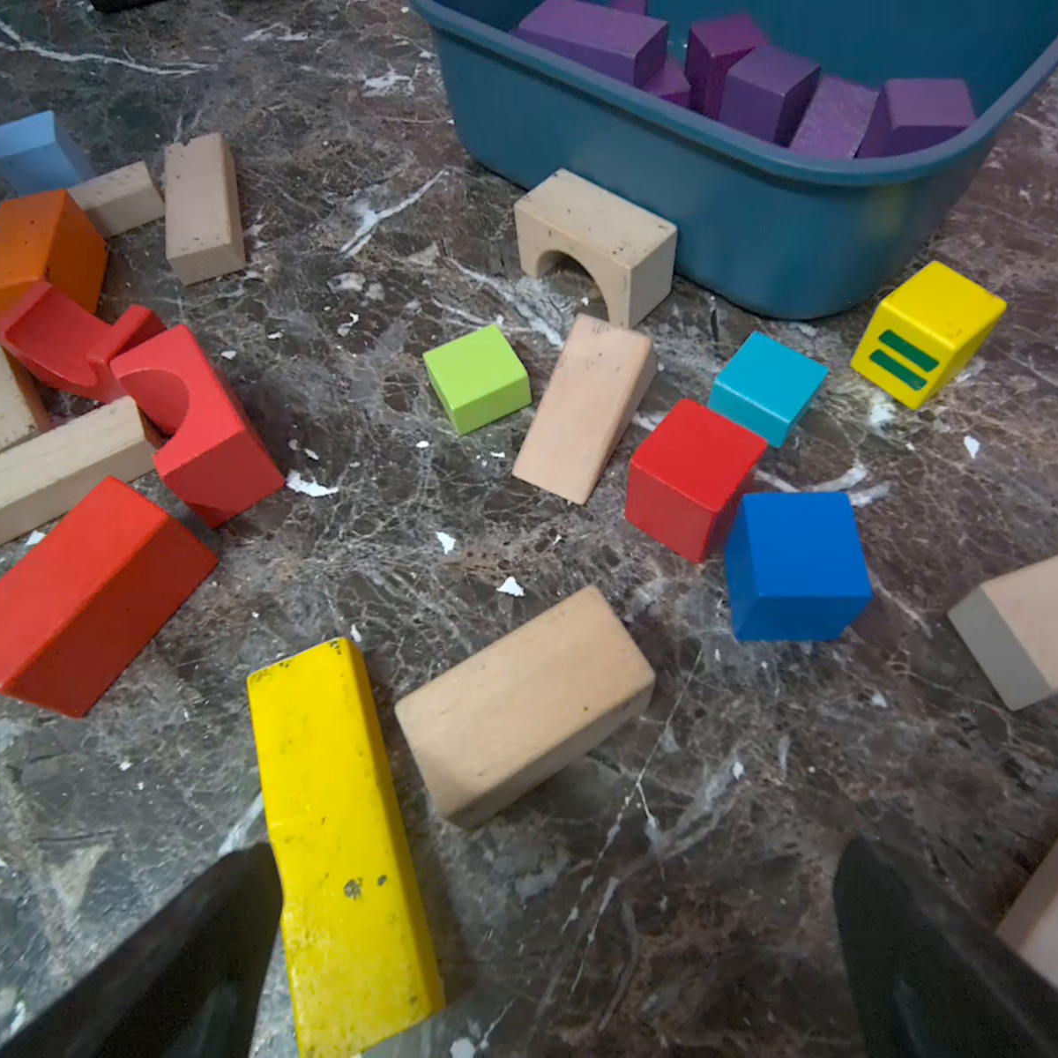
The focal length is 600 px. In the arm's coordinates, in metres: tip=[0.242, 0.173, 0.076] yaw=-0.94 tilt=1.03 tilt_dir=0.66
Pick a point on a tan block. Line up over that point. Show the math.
Tan block: pixel (540, 696)
Spot straight below the gripper: (562, 907)
Error right in the image ≈ -0.005 m
Error up in the image ≈ 0.039 m
Image right, in the arm's axes = (cos(yaw), sin(yaw)) = (cos(-0.94), sin(-0.94)) = (0.590, -0.808)
Image up, in the arm's axes = (-sin(yaw), cos(yaw)) = (0.808, 0.590)
Move = error right × image right + error up × image up = -0.005 × (0.590, -0.808) + 0.039 × (0.808, 0.590) = (0.029, 0.027) m
Target = tip + move = (0.242, 0.173) + (0.029, 0.027) = (0.271, 0.200) m
Distance to move = √(0.029² + 0.027²) = 0.040 m
Lined up already (within 0.02 m)? 0.040 ≥ 0.02, so no
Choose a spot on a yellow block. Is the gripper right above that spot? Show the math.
Yellow block: pixel (357, 942)
Spot straight below the gripper: (562, 907)
Error right in the image ≈ -0.047 m
Error up in the image ≈ -0.008 m
Image right, in the arm's axes = (cos(yaw), sin(yaw)) = (cos(-0.94), sin(-0.94)) = (0.590, -0.808)
Image up, in the arm's axes = (-sin(yaw), cos(yaw)) = (0.808, 0.590)
Move = error right × image right + error up × image up = -0.047 × (0.590, -0.808) + (-0.008) × (0.808, 0.590) = (-0.034, 0.033) m
Target = tip + move = (0.242, 0.173) + (-0.034, 0.033) = (0.208, 0.206) m
Distance to move = √((-0.034)² + 0.033²) = 0.047 m
Lined up (within 0.02 m)? 0.047 ≥ 0.02, so no
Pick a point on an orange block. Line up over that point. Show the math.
Orange block: pixel (40, 244)
Spot straight below the gripper: (562, 907)
Error right in the image ≈ -0.214 m
Error up in the image ≈ 0.218 m
Image right, in the arm's axes = (cos(yaw), sin(yaw)) = (cos(-0.94), sin(-0.94)) = (0.590, -0.808)
Image up, in the arm's axes = (-sin(yaw), cos(yaw)) = (0.808, 0.590)
Move = error right × image right + error up × image up = -0.214 × (0.590, -0.808) + 0.218 × (0.808, 0.590) = (0.050, 0.302) m
Target = tip + move = (0.242, 0.173) + (0.050, 0.302) = (0.292, 0.475) m
Distance to move = √(0.050² + 0.302²) = 0.306 m
Lined up already (within 0.02 m)? 0.306 ≥ 0.02, so no
